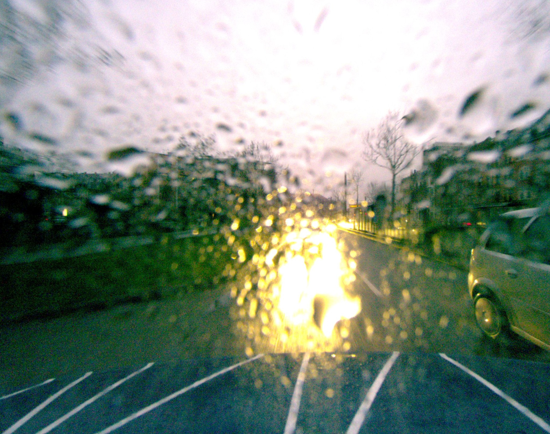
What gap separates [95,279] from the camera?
6.78 m

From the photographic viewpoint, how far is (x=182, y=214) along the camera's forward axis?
133ft

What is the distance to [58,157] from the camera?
841 inches

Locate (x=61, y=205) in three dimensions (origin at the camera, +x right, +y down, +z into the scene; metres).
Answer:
(-16.03, -0.86, 22.45)

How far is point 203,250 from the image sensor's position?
1253cm

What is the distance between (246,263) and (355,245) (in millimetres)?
7967

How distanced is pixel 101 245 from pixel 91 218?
13464 millimetres

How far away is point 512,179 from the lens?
143ft

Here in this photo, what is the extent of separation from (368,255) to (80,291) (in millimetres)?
9590

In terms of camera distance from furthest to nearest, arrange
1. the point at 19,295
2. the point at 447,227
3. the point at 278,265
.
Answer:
the point at 447,227 → the point at 278,265 → the point at 19,295

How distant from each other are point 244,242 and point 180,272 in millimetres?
8731

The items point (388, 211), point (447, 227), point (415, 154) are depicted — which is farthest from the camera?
point (447, 227)

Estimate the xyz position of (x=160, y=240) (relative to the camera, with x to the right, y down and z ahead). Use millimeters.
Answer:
(-6665, 1446, 16792)

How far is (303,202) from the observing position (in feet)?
38.9

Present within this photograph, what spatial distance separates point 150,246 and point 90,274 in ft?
20.3

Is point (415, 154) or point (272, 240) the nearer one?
point (415, 154)

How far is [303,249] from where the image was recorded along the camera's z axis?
38.6 ft

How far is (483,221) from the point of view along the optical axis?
2371 centimetres

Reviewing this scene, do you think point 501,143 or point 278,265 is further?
point 501,143

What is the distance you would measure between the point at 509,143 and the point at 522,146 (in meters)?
3.64

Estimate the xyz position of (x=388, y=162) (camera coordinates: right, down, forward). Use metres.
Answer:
(7.78, -3.70, 16.87)

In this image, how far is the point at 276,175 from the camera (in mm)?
31569

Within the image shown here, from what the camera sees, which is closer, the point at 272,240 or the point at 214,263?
the point at 214,263
